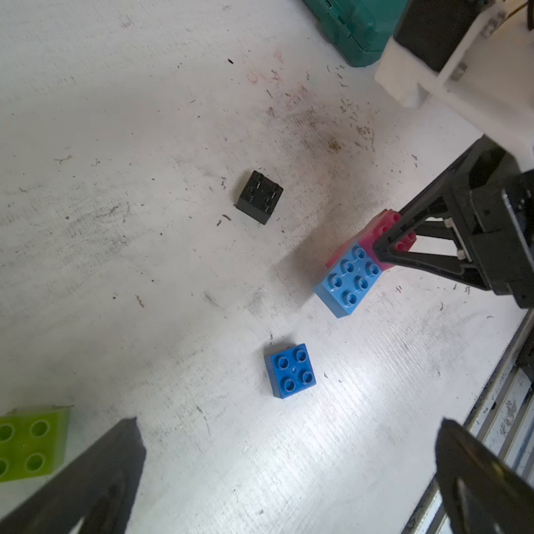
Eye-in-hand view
To keep a tool well away from the lime green brick at column 24, row 443, on which side of the dark blue brick at column 290, row 370 should it wait, right or left in the image?
Answer:
right
If this photo were printed across a two-page spread, which page would the lime green brick at column 24, row 443 be on, left or right?
Answer:
left
